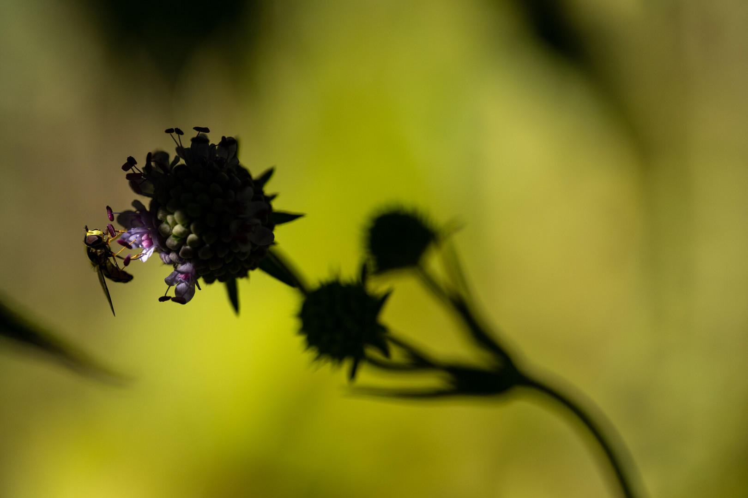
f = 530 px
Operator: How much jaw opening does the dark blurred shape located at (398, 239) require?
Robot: roughly 0.4 in
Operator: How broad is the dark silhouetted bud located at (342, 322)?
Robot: roughly 0.4 in
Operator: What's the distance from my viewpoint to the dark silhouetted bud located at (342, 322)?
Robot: roughly 2.6 in
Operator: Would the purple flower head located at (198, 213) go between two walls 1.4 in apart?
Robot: yes
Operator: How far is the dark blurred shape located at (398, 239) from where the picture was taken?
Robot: roughly 3.3 in
